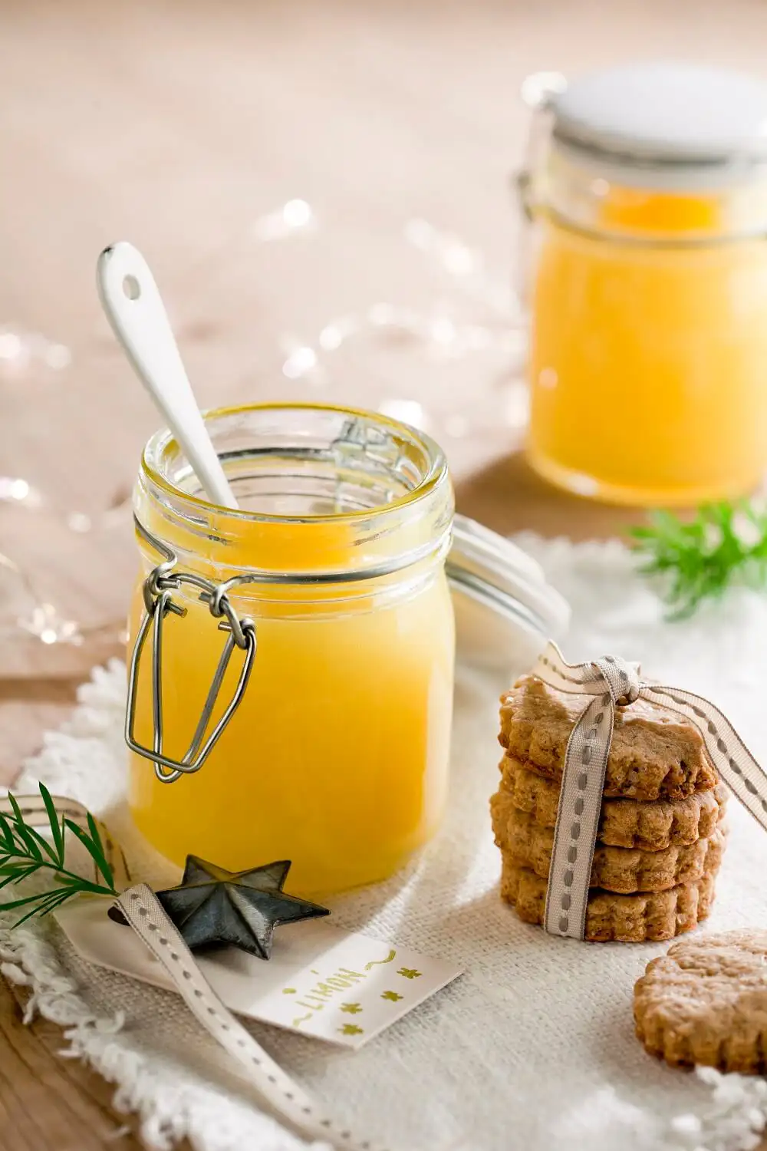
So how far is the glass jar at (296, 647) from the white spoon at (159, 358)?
8.3 centimetres
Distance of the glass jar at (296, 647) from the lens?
59.1 centimetres
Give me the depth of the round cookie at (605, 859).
58.4 centimetres
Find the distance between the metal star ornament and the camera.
58.1 centimetres
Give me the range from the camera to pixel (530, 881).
60.2 centimetres
